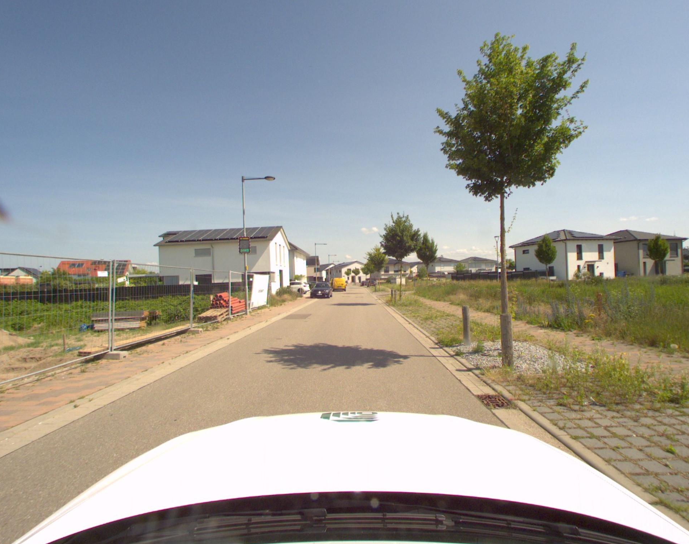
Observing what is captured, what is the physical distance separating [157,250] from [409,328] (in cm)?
3075

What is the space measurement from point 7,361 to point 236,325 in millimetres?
12988

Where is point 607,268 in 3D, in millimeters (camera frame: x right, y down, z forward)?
(39380, -552, 52323)

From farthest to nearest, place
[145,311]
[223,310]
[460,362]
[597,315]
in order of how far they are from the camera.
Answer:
[145,311], [223,310], [597,315], [460,362]

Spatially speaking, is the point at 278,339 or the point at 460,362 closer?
the point at 460,362

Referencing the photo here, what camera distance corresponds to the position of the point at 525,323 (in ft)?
33.7

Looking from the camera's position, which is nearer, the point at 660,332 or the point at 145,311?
the point at 660,332

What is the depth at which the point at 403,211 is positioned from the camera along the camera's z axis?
22210 mm

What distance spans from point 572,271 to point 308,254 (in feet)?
130

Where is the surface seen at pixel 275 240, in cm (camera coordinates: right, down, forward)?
(-710, -318, 3573)

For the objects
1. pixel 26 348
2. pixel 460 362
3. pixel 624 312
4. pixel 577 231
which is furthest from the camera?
pixel 577 231

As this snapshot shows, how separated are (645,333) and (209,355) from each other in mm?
8806

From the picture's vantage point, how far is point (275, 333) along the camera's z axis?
10469mm

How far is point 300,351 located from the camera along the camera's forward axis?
761 centimetres

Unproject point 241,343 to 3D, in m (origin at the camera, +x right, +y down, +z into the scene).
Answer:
(-2.56, 1.77, 8.68)

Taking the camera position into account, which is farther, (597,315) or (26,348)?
(26,348)

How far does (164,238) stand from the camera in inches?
1465

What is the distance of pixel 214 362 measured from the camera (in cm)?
668

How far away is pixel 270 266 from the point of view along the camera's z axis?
3360 centimetres

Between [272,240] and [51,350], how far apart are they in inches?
790

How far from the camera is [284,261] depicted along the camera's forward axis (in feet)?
132

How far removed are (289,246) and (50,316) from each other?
23.1m

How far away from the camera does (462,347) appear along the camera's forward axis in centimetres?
723
